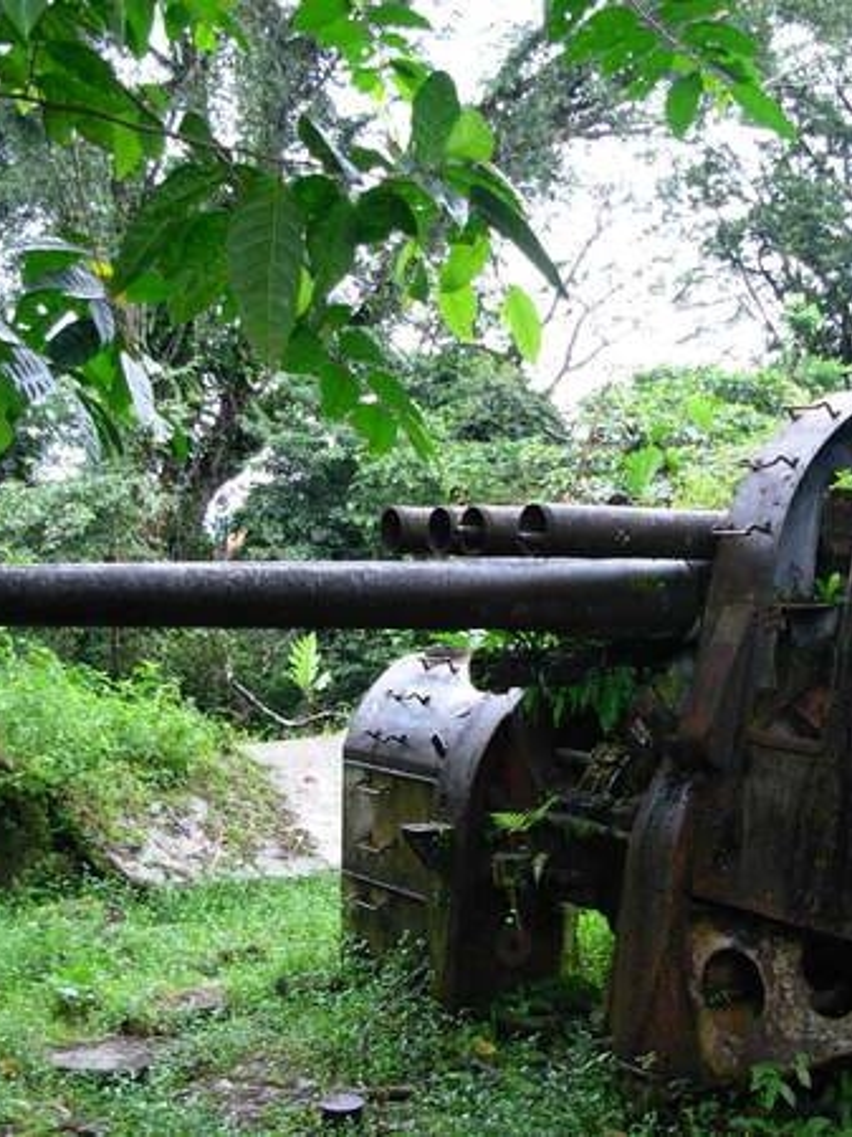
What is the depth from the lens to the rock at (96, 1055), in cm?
525.6
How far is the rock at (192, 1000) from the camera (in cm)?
602.3
